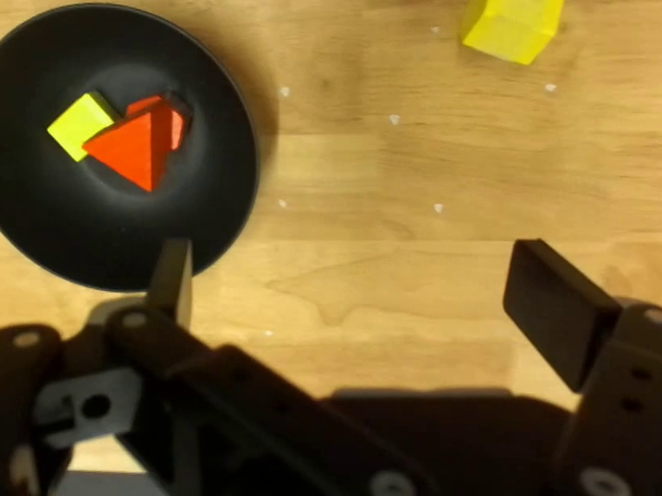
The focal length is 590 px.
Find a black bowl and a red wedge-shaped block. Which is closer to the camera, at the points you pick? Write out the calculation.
Black bowl: at (81, 220), depth ≈ 39.7 cm
Red wedge-shaped block: at (131, 146), depth ≈ 32.3 cm
Depths: 32.3 < 39.7
Closer to the camera: red wedge-shaped block
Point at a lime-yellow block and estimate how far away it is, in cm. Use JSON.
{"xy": [513, 12], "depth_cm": 31.4}
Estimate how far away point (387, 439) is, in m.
0.081
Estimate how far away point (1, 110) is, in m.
0.351
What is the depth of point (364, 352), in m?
0.445
